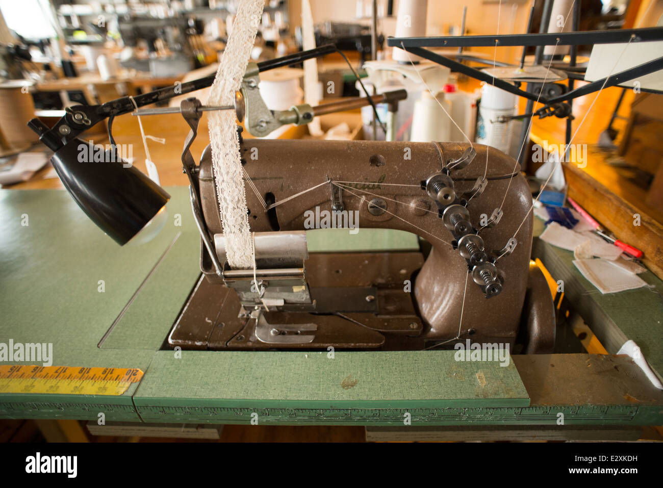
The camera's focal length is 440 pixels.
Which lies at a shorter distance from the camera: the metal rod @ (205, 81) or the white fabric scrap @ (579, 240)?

That would be the metal rod.

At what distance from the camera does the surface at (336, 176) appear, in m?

It's about 0.504m away.

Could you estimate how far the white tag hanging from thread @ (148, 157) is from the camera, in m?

It's 0.554m away.

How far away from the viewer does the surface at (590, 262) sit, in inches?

I'd estimate 24.9in.

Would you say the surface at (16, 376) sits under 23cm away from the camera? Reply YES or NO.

NO

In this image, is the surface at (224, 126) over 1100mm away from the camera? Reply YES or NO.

NO

